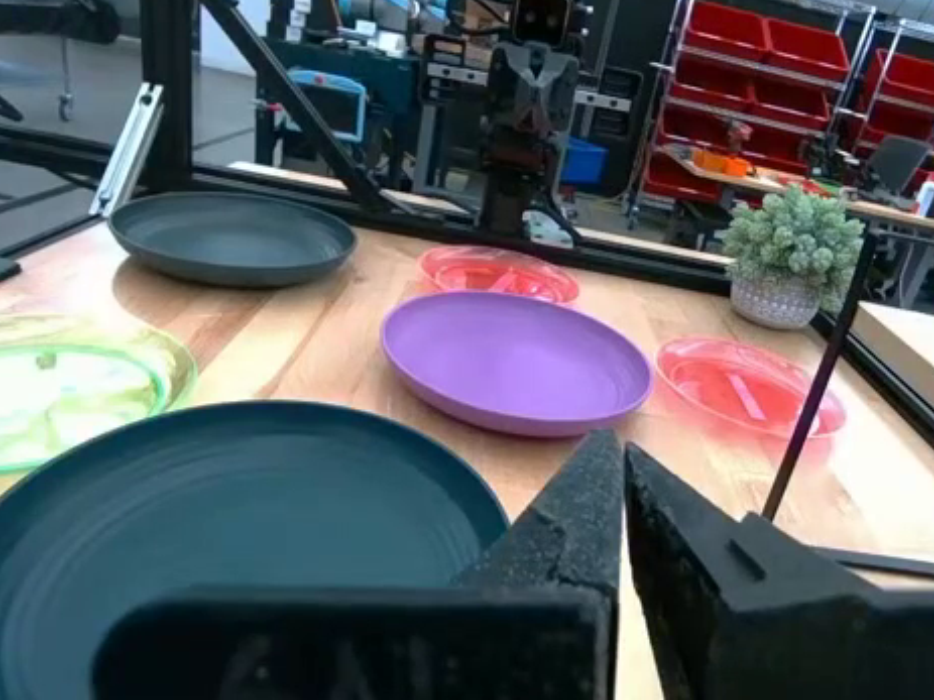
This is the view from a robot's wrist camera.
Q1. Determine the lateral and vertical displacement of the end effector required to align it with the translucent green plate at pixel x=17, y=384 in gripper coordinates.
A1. 30 centimeters to the left / 9 centimeters down

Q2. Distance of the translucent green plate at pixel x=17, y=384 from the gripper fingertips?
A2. 39 centimeters

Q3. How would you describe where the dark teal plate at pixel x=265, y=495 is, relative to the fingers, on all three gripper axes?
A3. 14 centimeters to the left / 12 centimeters down / 16 centimeters forward

